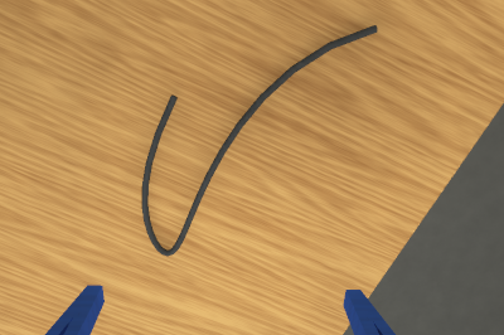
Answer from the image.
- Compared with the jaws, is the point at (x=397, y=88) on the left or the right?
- right
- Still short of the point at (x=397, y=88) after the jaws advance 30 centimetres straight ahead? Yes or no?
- no
